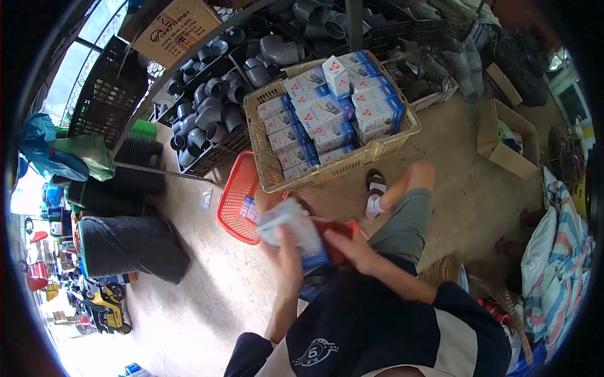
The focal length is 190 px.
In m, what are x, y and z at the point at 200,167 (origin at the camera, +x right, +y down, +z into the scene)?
(-0.650, -0.155, 1.054)

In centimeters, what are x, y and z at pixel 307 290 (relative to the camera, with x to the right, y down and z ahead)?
(0.6, 26.4, 47.2)

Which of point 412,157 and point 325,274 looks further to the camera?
point 412,157

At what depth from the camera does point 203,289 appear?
1233 millimetres

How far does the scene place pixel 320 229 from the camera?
318 mm

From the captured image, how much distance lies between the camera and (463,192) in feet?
2.781

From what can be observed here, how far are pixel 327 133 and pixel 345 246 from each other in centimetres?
40.1

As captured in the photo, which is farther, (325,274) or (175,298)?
(175,298)

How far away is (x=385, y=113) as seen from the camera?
467 mm

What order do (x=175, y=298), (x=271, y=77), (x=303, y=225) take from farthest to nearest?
(x=175, y=298)
(x=271, y=77)
(x=303, y=225)

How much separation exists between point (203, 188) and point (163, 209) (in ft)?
1.636

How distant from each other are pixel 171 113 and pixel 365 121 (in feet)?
4.000

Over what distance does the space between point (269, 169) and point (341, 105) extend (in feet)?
0.976

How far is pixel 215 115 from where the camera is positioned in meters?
0.828

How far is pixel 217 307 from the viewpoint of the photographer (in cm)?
120.4

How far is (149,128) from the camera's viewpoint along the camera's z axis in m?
1.409

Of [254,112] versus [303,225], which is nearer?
[303,225]

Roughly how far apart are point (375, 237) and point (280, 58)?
89.6 centimetres

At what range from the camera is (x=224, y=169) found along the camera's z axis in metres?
1.275

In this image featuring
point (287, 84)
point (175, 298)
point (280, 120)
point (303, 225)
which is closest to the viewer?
point (303, 225)

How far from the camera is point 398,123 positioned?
0.528 m

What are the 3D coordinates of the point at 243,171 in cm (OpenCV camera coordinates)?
(-34.4, -11.5, 102.6)

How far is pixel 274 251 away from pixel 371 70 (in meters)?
0.565
